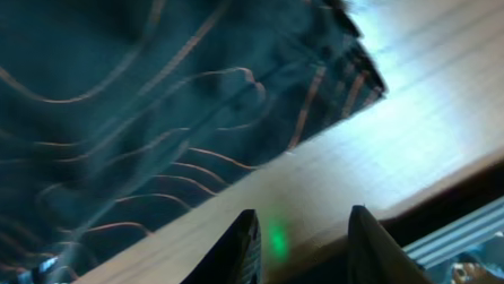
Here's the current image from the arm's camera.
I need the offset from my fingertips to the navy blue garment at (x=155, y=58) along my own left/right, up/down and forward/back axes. Your fingertips get to the navy blue garment at (x=155, y=58) if you move the hand 5.2 cm to the left, 3.2 cm up and 5.1 cm forward.
